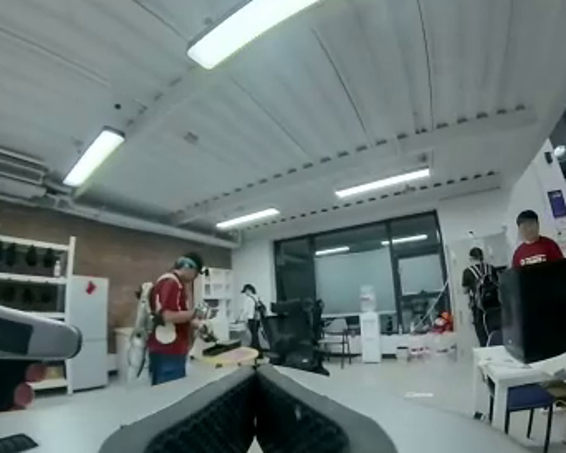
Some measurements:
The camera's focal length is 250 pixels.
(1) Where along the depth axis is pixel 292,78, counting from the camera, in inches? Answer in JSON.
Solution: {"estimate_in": 76.9}
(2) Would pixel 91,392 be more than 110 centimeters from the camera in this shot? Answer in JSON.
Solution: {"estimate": true}
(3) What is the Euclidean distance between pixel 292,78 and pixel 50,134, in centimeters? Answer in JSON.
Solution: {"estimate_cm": 259.1}
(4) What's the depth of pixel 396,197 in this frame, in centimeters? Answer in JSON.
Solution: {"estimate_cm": 463.4}
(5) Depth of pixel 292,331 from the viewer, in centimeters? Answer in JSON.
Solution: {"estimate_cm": 269.4}
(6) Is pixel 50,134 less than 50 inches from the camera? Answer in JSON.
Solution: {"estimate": false}
